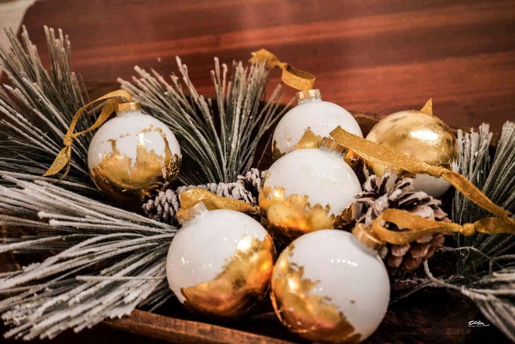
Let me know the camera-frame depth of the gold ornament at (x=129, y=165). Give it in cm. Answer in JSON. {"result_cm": 41.3}
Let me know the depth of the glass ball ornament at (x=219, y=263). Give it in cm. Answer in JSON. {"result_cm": 34.4}
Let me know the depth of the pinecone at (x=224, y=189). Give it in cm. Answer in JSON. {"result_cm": 41.8}
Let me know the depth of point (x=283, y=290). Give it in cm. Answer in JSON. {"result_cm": 33.8}
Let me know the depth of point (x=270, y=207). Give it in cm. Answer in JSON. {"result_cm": 37.7}
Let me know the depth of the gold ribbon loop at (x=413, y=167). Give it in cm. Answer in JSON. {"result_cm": 36.4}
